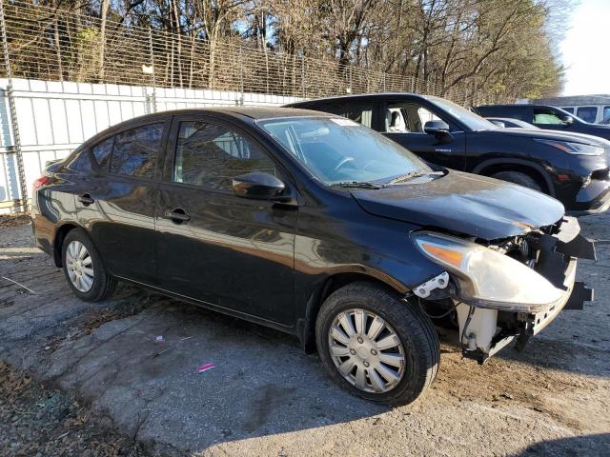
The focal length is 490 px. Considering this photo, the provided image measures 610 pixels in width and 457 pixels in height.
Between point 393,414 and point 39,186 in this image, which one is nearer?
point 393,414

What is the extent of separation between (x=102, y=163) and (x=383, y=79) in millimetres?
19361

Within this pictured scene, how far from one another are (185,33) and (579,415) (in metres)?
17.7

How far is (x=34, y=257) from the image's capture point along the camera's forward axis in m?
5.85

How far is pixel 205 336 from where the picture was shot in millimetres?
3709

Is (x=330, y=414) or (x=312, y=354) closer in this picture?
(x=330, y=414)

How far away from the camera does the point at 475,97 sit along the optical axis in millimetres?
34812

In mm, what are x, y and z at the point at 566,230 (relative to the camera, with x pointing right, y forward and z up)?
(1764, 3295, -16)

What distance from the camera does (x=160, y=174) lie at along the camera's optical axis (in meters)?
3.65

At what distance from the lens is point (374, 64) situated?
84.6 ft

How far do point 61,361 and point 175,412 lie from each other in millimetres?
1153

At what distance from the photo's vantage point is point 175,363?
3.33 meters

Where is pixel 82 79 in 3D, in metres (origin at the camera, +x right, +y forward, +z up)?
(-4.53, 9.95, 3.04)

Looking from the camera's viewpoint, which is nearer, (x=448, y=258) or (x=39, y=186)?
(x=448, y=258)

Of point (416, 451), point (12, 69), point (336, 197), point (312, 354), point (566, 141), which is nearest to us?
point (416, 451)

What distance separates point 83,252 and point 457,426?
3.35 meters

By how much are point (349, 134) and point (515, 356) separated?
6.56 feet

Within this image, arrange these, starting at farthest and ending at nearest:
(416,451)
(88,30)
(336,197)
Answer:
(88,30) > (336,197) > (416,451)

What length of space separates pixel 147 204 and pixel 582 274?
13.7 ft

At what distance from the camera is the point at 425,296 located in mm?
2463

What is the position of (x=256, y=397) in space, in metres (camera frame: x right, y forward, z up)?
(-0.29, 2.91, -1.01)

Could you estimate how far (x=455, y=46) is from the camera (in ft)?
102

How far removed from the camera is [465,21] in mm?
28328
